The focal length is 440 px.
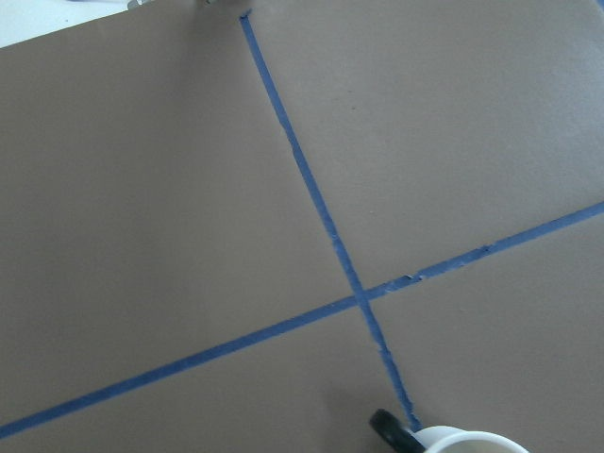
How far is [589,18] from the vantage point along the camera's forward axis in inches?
19.49

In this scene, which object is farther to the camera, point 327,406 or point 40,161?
point 40,161

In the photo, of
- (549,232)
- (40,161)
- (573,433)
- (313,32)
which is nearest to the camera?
(573,433)

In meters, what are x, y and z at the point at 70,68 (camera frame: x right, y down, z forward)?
(-0.259, -0.179, 0.489)

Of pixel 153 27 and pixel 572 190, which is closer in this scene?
pixel 572 190

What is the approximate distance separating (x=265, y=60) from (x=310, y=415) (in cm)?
36.6

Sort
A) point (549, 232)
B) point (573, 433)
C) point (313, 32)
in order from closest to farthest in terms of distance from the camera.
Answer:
point (573, 433) < point (549, 232) < point (313, 32)

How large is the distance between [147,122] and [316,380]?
313 millimetres

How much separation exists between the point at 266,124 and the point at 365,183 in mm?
122

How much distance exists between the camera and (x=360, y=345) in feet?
1.270

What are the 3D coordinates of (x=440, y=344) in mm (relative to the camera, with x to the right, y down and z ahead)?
(122, 103, 386)

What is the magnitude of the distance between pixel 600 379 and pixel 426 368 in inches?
5.87

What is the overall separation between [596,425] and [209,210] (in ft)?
1.277

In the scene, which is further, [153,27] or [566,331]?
[153,27]

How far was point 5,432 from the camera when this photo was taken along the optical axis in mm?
371

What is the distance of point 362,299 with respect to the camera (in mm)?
400

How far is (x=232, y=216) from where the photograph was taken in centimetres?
42.8

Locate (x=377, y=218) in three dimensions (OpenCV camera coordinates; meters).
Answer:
(0.073, -0.010, 0.424)

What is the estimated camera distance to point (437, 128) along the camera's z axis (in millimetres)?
454

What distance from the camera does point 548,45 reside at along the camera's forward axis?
484mm

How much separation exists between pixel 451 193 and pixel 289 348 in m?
0.216

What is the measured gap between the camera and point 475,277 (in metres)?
0.404

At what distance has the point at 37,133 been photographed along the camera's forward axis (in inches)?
18.25
